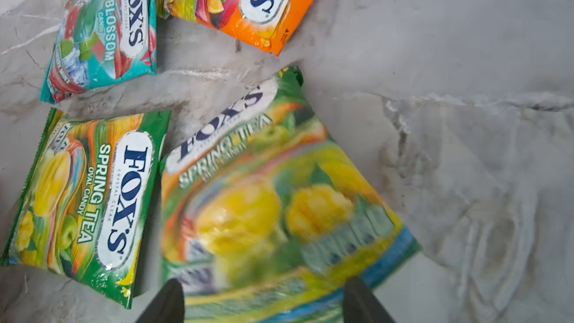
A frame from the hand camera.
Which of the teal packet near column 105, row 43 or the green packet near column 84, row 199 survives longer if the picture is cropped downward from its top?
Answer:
the green packet
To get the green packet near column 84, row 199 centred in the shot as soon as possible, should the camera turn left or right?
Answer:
left
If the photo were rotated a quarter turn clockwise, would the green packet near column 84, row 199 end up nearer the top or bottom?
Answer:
top
